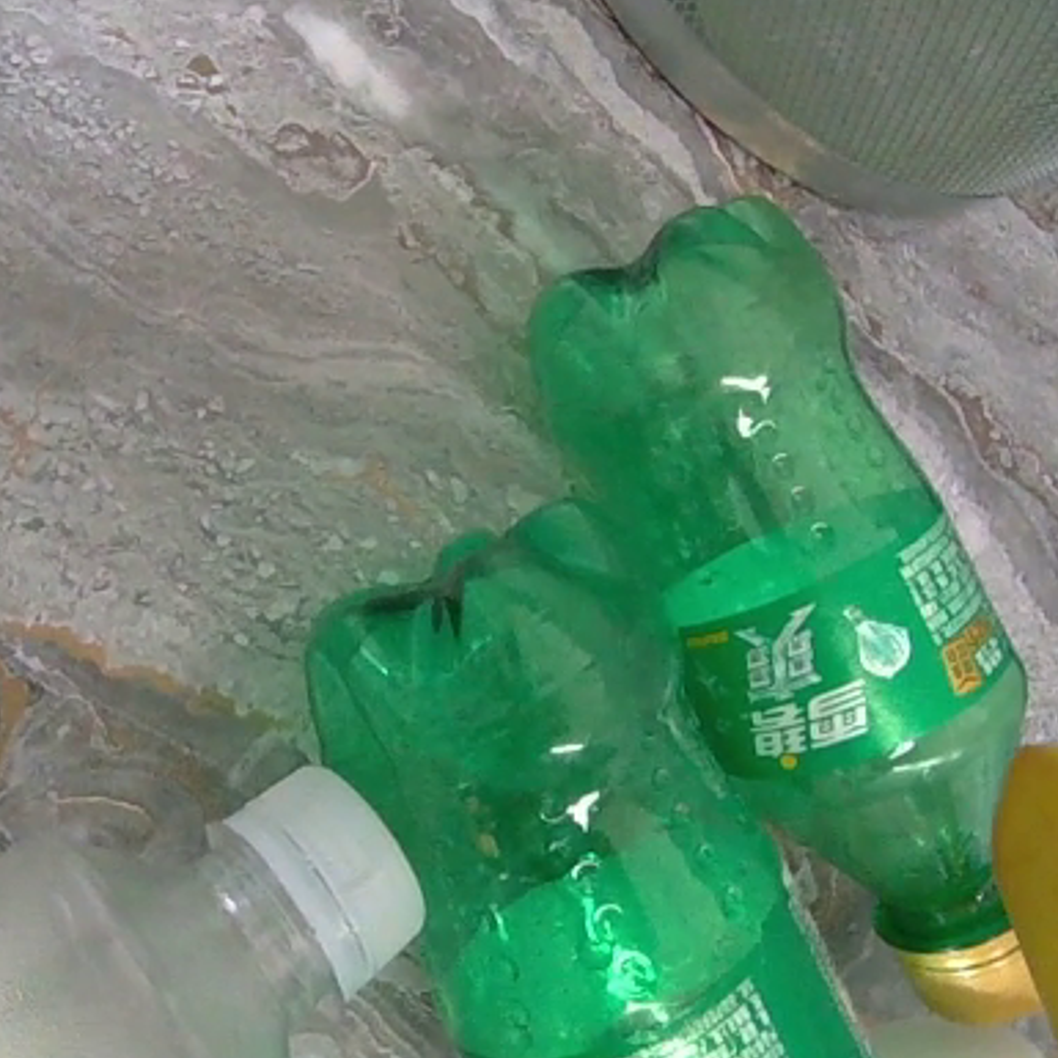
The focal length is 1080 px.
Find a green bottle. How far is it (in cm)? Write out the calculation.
Location: (856, 680)
Opposite edges: (642, 257), (1019, 1012)
Apparent span = sqrt((1019 - 642)**2 + (1012 - 257)**2) = 844 px
Physical span ~ 15.5 cm
Distance = focal length * physical span / apparent span = 1080 * 15.5 / 844 = 19.8 cm
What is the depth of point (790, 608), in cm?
18.5
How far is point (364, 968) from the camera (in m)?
0.15
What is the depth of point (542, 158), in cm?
25.2
